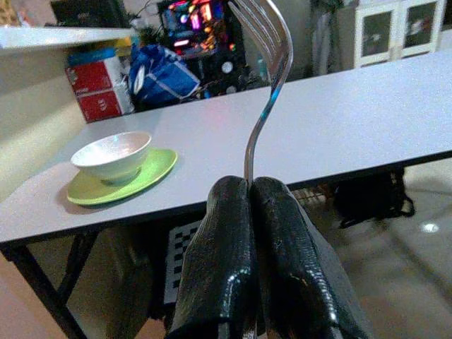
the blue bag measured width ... 9 in.
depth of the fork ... 4 in.
